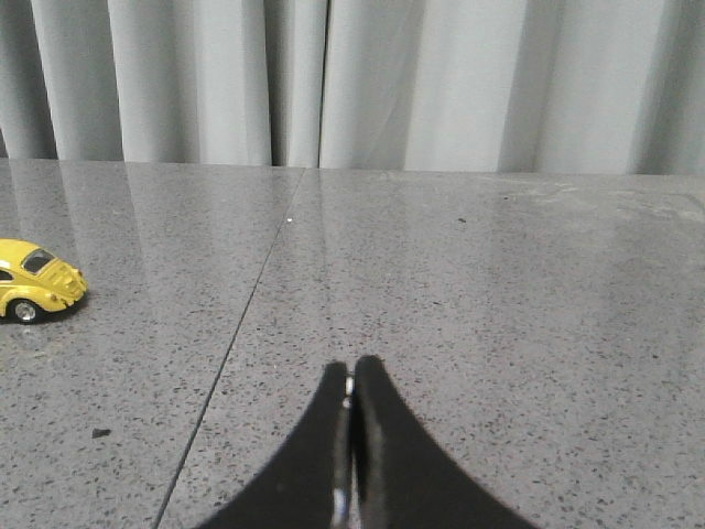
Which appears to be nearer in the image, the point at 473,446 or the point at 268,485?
the point at 268,485

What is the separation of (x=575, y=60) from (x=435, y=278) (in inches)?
16.58

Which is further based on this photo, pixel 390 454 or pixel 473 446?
pixel 473 446

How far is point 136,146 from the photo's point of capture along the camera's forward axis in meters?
0.690

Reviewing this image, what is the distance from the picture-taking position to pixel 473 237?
47.6 cm

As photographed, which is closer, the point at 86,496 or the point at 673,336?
the point at 86,496

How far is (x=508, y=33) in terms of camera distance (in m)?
0.632

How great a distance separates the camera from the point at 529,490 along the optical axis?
0.215 metres

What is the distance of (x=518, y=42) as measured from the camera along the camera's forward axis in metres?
0.633

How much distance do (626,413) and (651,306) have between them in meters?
0.129

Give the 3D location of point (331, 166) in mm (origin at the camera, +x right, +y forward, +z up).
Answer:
(-23, 698, 109)

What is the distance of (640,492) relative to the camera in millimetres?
216

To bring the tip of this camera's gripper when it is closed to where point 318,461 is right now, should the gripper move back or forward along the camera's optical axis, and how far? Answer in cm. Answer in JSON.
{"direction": "back", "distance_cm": 4.1}

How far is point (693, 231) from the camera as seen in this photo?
502mm

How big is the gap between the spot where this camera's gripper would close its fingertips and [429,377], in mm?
174

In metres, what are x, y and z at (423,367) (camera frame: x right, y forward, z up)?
(0.040, 0.291, -0.062)

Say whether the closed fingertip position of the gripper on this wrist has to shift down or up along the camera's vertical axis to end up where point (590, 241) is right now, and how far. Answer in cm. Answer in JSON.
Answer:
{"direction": "up", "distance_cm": 4.0}

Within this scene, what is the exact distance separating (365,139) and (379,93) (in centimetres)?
5.9

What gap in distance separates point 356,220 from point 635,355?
0.876 feet

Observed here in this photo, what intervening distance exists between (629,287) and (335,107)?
1.333ft

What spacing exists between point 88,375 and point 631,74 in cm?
66.0

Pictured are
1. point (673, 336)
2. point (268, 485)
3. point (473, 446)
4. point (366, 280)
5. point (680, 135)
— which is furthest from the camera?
point (680, 135)

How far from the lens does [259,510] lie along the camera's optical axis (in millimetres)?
64

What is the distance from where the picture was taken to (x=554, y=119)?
692mm

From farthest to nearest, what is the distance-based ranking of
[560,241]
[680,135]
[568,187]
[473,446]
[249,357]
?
[680,135], [568,187], [560,241], [249,357], [473,446]

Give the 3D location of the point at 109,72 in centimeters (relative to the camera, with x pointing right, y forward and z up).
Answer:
(-30.3, 69.2, 22.7)

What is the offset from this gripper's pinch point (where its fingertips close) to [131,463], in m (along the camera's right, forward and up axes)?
(-0.092, 0.107, -0.055)
